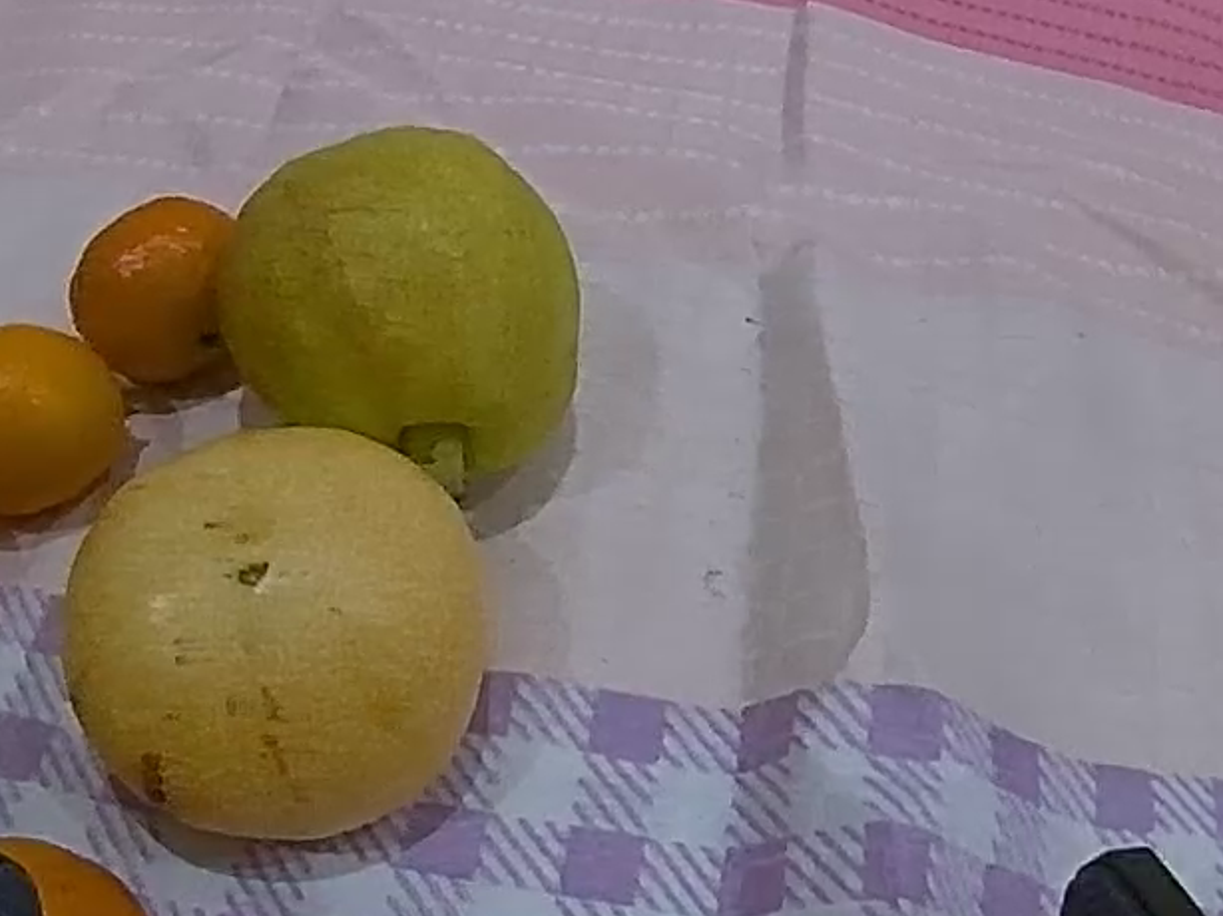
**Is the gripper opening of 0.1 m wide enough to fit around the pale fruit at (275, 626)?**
yep

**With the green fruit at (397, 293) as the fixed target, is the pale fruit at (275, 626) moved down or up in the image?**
up

